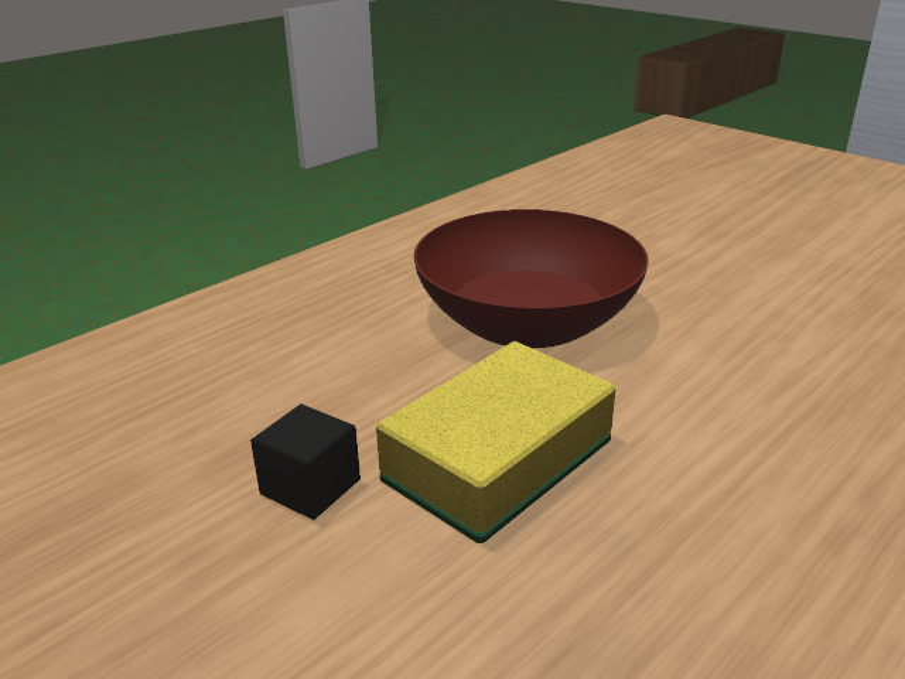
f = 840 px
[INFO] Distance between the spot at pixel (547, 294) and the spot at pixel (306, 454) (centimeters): 26.0cm
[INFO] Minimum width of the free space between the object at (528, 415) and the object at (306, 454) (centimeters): 1.0cm
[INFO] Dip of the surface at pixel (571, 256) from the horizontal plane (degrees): 51 deg
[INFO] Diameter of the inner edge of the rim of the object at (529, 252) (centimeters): 15.5cm
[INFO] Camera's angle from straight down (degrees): 59 deg
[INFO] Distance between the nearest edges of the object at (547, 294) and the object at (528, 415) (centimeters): 2.2cm
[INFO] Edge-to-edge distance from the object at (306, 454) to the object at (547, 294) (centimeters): 12.7cm
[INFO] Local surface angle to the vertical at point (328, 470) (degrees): 0 deg
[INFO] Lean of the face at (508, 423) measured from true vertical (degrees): 90 deg
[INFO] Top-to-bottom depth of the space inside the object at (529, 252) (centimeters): 4.0cm
